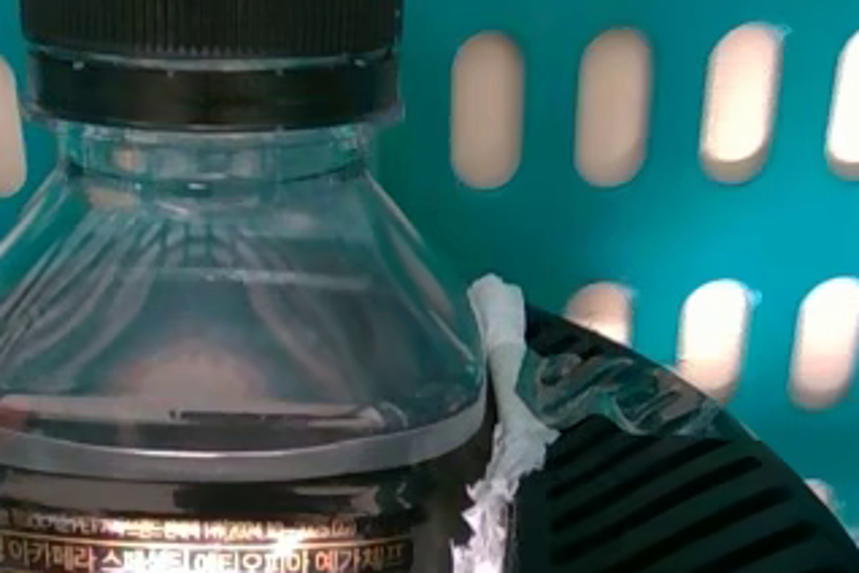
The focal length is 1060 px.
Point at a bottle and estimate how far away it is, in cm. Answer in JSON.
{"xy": [198, 433], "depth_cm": 9.4}
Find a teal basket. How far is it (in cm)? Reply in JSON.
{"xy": [746, 55], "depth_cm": 14.8}
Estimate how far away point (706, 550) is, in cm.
8.9
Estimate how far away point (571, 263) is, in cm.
16.1
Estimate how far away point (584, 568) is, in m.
0.09
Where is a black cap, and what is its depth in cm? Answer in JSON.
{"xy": [158, 28], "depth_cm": 9.4}
